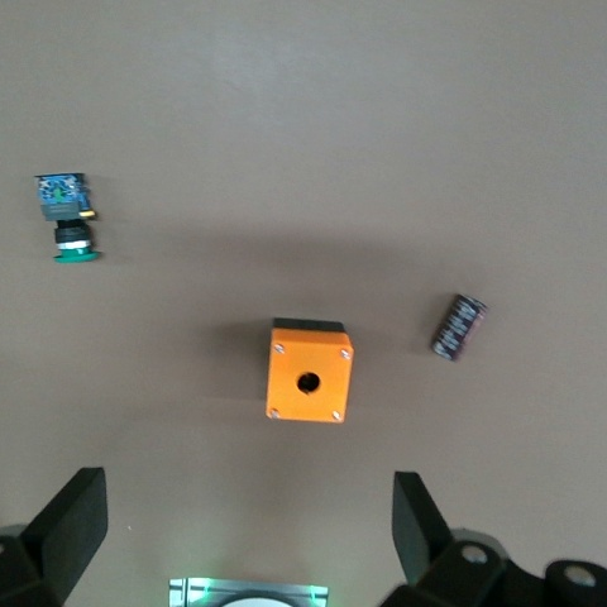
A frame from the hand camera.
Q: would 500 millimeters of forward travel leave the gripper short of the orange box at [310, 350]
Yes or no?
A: no
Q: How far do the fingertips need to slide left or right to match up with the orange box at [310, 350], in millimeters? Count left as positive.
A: -35
